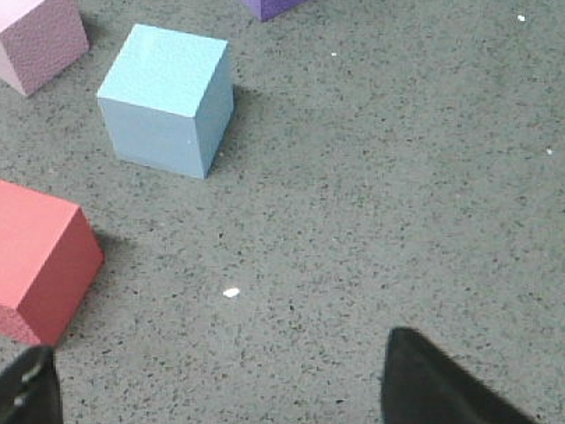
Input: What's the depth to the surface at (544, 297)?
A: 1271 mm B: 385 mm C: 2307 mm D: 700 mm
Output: B
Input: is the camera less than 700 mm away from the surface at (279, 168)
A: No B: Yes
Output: B
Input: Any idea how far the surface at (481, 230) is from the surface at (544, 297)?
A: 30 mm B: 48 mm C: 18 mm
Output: B
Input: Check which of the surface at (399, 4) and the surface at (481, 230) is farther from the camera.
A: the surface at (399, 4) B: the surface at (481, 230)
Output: A
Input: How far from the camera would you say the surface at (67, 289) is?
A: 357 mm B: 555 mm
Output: A
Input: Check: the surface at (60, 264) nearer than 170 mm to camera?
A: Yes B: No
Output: B
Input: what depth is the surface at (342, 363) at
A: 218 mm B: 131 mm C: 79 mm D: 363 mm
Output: D
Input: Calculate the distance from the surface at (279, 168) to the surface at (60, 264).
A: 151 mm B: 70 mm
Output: A
